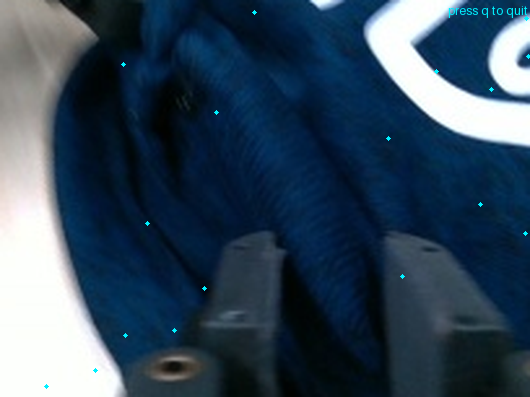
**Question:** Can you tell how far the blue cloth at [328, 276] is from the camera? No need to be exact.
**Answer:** The blue cloth at [328, 276] sits 10 cm from the camera.

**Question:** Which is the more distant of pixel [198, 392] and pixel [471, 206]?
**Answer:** As for pixel [198, 392] and pixel [471, 206], the farther away is pixel [471, 206].

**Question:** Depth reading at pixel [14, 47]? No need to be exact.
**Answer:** Pixel [14, 47] is at a depth of 30 cm.

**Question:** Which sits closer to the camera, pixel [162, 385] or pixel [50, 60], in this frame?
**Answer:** Between pixel [162, 385] and pixel [50, 60], the lens is nearest to pixel [162, 385].

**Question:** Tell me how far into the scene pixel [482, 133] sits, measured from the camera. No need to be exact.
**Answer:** Measured from the camera, pixel [482, 133] is 14 cm away.

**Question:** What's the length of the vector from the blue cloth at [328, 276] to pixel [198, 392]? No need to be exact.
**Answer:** The actual distance between the blue cloth at [328, 276] and pixel [198, 392] is close to 4 cm.

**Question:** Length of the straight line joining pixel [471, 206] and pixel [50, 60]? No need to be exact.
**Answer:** As the crow flies, pixel [471, 206] to pixel [50, 60] is 23 cm.

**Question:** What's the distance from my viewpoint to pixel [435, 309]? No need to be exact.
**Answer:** The distance between the camera and pixel [435, 309] comes out to 7 cm.

